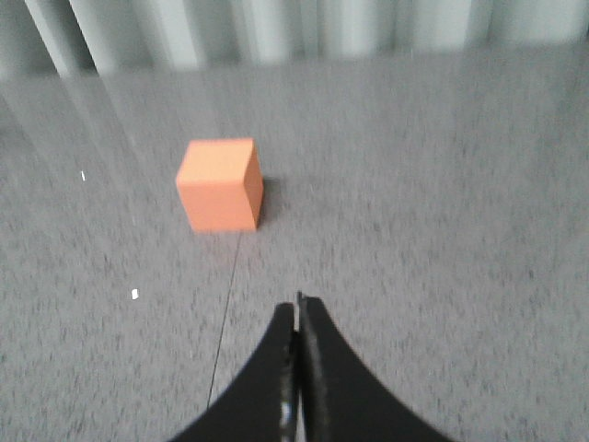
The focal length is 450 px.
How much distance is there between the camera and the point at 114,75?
0.675 metres

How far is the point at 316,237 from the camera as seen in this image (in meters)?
0.404

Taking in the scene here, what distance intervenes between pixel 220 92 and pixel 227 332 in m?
0.368

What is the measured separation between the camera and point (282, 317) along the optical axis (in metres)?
0.102

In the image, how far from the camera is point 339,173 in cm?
46.5

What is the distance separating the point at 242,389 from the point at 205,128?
1.634ft

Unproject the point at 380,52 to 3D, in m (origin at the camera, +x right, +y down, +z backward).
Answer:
(0.128, -0.226, -0.653)

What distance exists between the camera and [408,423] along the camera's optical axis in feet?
0.211

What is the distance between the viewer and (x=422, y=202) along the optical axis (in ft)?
1.388

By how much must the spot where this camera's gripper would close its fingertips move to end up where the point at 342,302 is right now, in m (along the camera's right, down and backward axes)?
(0.037, 0.040, -0.235)

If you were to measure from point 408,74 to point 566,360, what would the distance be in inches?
15.99

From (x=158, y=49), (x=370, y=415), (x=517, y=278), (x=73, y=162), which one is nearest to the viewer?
(x=370, y=415)

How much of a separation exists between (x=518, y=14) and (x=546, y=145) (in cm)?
25.7

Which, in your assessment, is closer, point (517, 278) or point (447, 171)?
point (517, 278)

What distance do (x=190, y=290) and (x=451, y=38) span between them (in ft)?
1.639

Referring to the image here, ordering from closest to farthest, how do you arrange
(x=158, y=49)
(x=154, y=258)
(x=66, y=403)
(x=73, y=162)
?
1. (x=66, y=403)
2. (x=154, y=258)
3. (x=73, y=162)
4. (x=158, y=49)

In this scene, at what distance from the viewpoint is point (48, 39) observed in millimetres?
669

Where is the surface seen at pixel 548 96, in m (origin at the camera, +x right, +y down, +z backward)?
(0.298, -0.132, -0.530)

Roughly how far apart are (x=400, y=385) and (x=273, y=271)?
0.134m

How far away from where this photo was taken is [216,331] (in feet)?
1.130

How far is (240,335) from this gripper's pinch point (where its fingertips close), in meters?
0.235

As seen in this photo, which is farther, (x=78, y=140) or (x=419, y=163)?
(x=78, y=140)

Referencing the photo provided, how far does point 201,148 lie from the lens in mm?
415

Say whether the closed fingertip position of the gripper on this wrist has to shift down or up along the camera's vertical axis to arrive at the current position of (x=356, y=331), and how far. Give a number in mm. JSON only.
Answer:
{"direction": "down", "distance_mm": 57}

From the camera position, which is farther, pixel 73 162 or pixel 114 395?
pixel 73 162

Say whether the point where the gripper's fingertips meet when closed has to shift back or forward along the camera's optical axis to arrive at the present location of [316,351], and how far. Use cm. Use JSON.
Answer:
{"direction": "back", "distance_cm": 3.0}

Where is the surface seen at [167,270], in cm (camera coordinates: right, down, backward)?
(-10.8, 5.2, -39.3)
